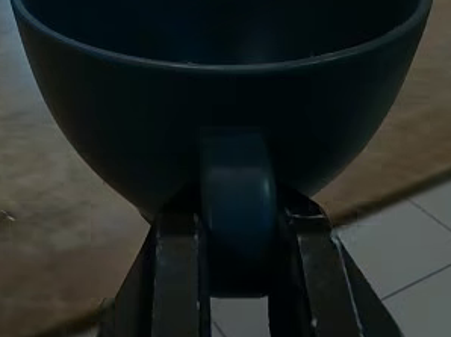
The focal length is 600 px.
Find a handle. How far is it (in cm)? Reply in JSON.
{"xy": [239, 204], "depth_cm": 9.2}
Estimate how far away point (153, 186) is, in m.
0.122
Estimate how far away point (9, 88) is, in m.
0.326
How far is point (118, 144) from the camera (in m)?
0.118
